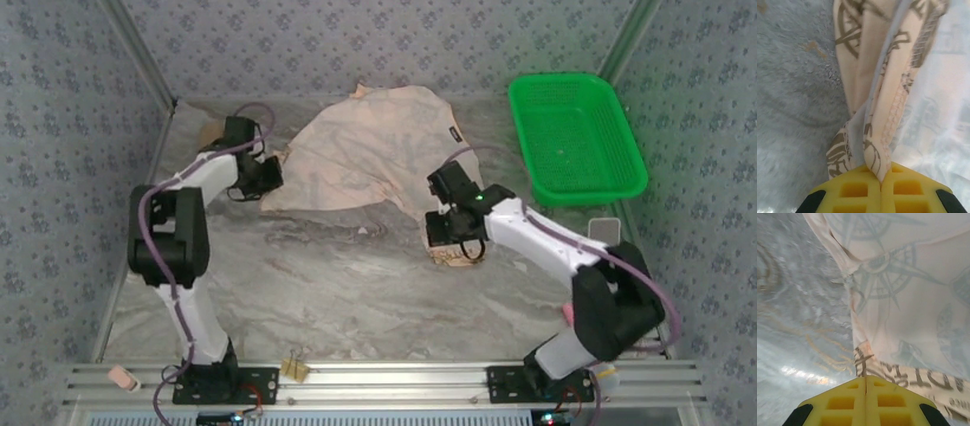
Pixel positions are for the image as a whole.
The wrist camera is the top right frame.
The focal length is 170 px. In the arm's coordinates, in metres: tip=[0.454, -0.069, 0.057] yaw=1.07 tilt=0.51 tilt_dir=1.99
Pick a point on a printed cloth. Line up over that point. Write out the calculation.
Printed cloth: at (879, 110)
Spot straight below the gripper: (864, 152)
Offset right in the image ≈ -0.004 m
Offset up in the image ≈ 0.034 m
Image right, in the arm's axes = (cos(yaw), sin(yaw)) = (cos(1.07), sin(1.07)) = (0.480, 0.877)
Image up, in the arm's axes = (-sin(yaw), cos(yaw)) = (-0.877, 0.480)
Move = offset right × image right + offset up × image up = -0.004 × (0.480, 0.877) + 0.034 × (-0.877, 0.480) = (-0.032, 0.013) m
New position = tip + move = (0.454, -0.069) + (-0.032, 0.013) = (0.422, -0.056) m
Length of the move = √((-0.032)² + 0.013²) = 0.035 m
Lined up to begin with (within 0.02 m)? 0.035 ≥ 0.02, so no
